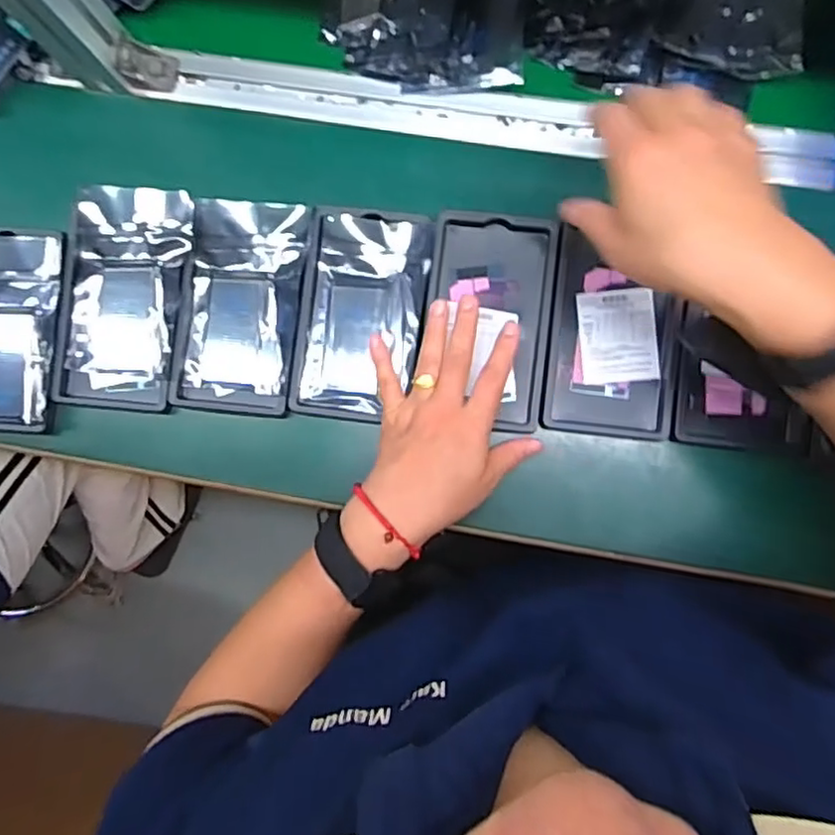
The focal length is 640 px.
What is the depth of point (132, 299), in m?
0.486
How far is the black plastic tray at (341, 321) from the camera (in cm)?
48.6
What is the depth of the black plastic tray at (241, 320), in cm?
49.1
